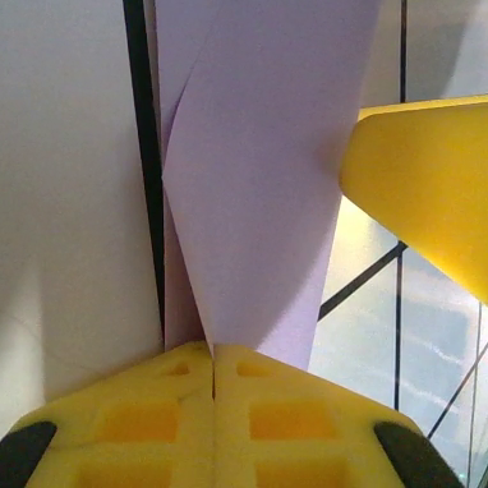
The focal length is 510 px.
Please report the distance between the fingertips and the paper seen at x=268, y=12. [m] Approx. 0.07 m.
